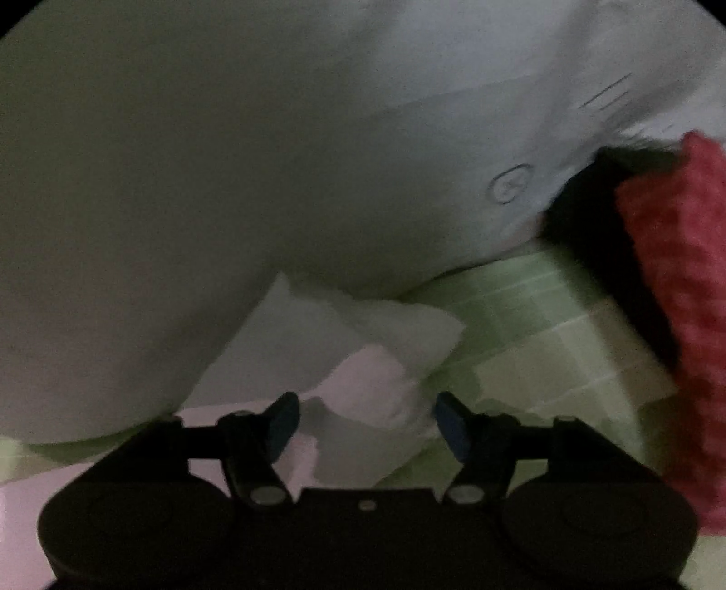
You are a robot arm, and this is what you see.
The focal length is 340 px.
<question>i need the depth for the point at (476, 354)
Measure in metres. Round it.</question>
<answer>0.20 m</answer>
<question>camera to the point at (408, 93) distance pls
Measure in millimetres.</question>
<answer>109 mm</answer>
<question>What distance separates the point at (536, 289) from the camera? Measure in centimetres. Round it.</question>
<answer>23 cm</answer>
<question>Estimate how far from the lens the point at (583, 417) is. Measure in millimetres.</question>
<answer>154 mm</answer>
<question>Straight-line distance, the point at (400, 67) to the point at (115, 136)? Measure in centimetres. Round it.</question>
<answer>11 cm</answer>
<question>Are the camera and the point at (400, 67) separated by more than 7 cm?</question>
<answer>Yes</answer>
